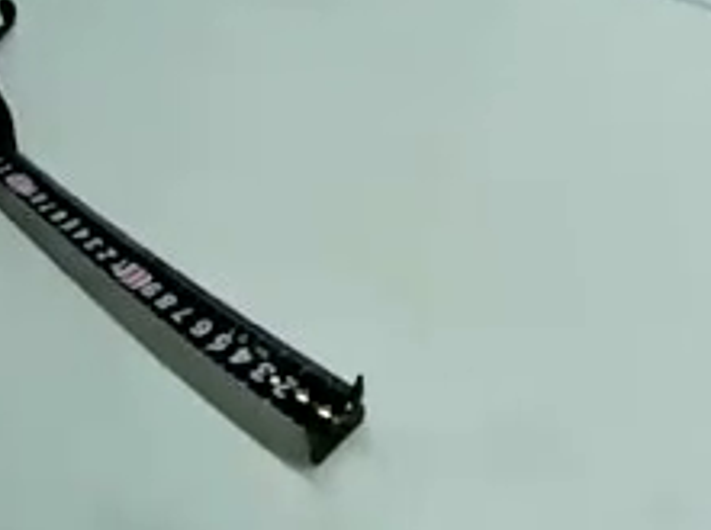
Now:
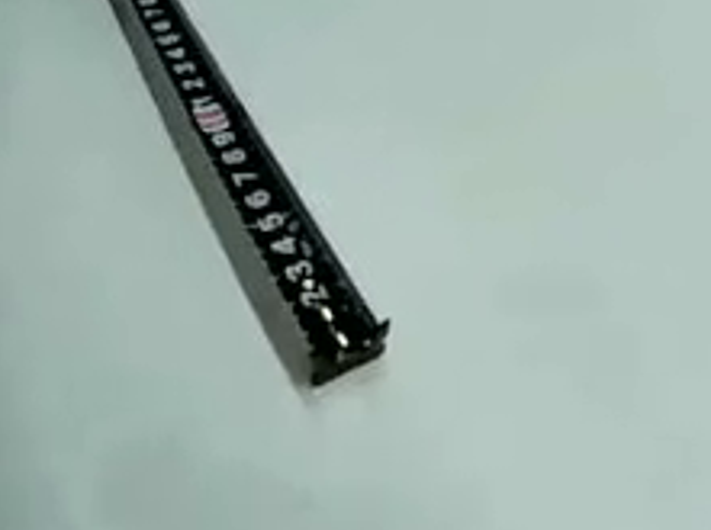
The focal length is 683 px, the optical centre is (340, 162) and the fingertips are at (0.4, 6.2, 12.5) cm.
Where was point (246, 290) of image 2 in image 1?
[214, 403]
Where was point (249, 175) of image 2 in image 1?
[186, 311]
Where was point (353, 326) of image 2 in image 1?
[330, 398]
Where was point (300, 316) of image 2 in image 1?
[280, 407]
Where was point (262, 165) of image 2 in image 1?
[195, 300]
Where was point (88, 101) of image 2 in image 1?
[8, 297]
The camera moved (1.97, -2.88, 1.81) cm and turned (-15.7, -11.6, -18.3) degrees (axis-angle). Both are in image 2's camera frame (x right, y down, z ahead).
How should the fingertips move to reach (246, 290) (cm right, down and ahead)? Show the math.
Same point in image 1: (214, 403)
Lens distortion: too large to triangulate
Estimated depth ≈ 20.8 cm
Right of the camera = (x - centre x) * depth / focal length = (246 - 340) * 20.8 / 683 = -2.9 cm
Down from the camera = (y - centre y) * depth / focal length = (290 - 162) * 20.8 / 683 = 3.9 cm
Offset = (right, down, depth) - fingertips = (-2.9, 3.9, 20.8) - (0.4, 6.2, 12.5) = (-3.3, -2.3, 8.3) cm
If I closed now, would that point be between the fingertips? no
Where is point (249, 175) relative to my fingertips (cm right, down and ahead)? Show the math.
Same point in image 1: (186, 311)
Lens distortion: small
Without the rotation = (186, 311) rotated by (15.7, 11.6, 18.3) degrees = (319, 91)
Shift in y = 91 - 175 = -84 px
Pixels from centre = 91 - 162 = -71 px
Depth = (focal length * move down - pixels from centre * move ahead) / shift = (683 * (-2.88) - (-71) * 1.81) / (-84) = (-1967.04 - (-128.51)) / (-84) = -1838.53 / (-84) = 21.9 cm
Right of the camera = (x - centre x) * depth / focal length = (249 - 340) * 21.9 / 683 = -2.9 cm
Down from the camera = (y - centre y) * depth / focal length = (175 - 162) * 21.9 / 683 = 0.4 cm
Offset = (right, down, depth) - fingertips = (-2.9, 0.4, 21.9) - (0.4, 6.2, 12.5) = (-3.3, -5.8, 9.4) cm
If I closed now, would that point be between the fingertips? no
